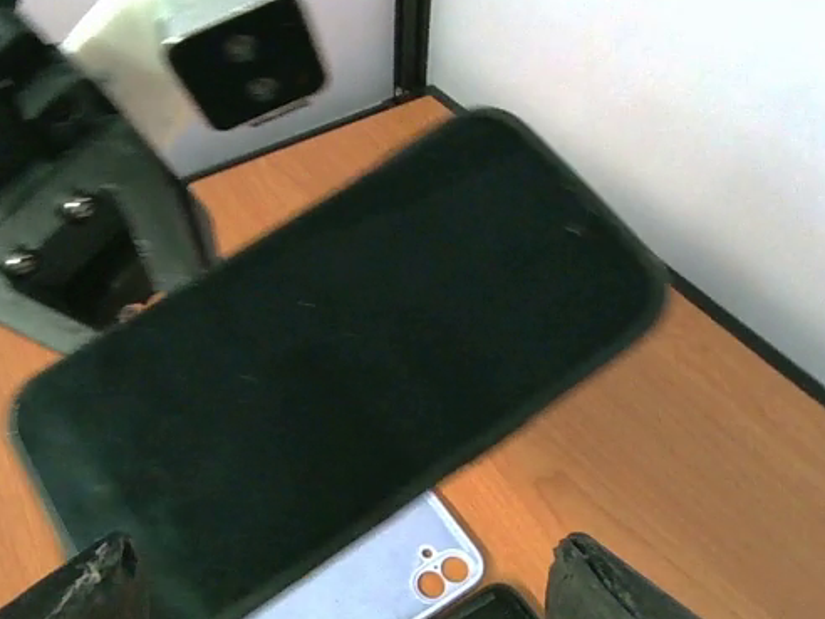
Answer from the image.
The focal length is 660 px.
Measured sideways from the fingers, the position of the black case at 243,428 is 23 millimeters to the left.
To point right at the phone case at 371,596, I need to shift 17 millimeters to the right and 241 millimeters down.
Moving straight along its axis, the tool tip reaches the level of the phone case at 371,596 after 199 millimeters.
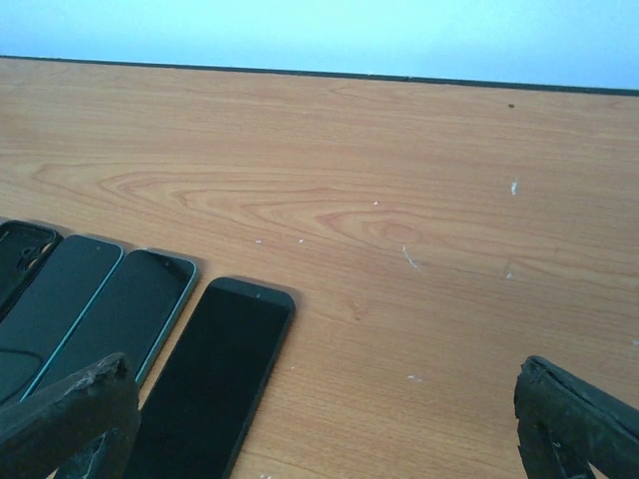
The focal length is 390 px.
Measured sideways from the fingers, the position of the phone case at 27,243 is 273 millimeters to the left.
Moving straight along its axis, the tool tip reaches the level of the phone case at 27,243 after 238 millimeters.
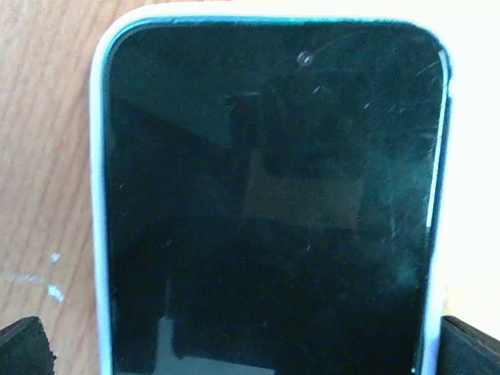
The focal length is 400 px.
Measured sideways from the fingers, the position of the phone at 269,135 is 7 millimeters to the right.
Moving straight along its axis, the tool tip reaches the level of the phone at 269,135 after 15 millimeters.
